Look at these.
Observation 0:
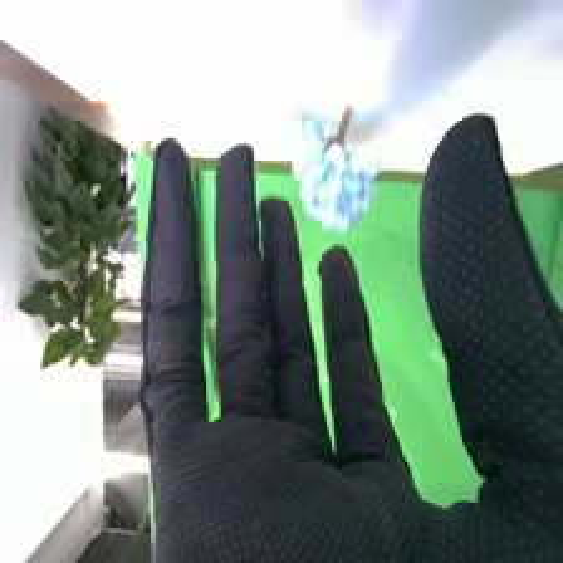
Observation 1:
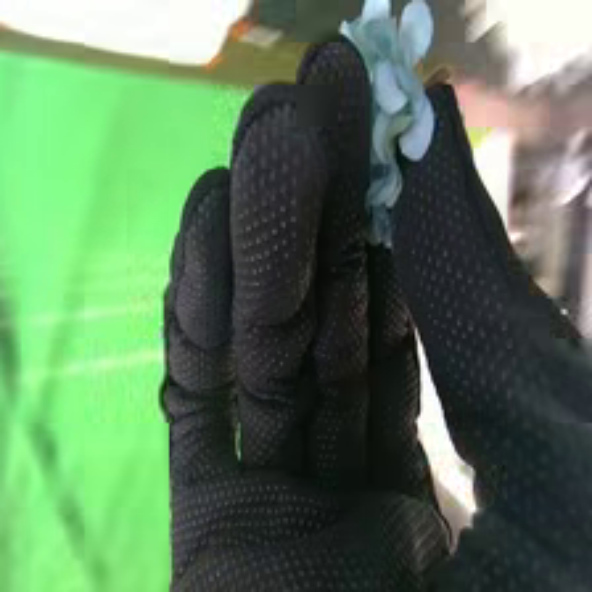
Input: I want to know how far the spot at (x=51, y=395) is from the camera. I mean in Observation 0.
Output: The spot at (x=51, y=395) sits about 261 cm away.
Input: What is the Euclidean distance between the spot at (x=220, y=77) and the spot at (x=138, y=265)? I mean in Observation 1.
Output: Somewhere around 89 cm.
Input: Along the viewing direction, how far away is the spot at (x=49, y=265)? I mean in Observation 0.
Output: Around 233 cm.
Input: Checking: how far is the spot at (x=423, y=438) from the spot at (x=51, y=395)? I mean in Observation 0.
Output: 310 cm
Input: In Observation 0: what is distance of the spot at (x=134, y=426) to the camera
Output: 413 cm.
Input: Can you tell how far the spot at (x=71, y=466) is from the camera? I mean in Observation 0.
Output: The depth is 292 cm.
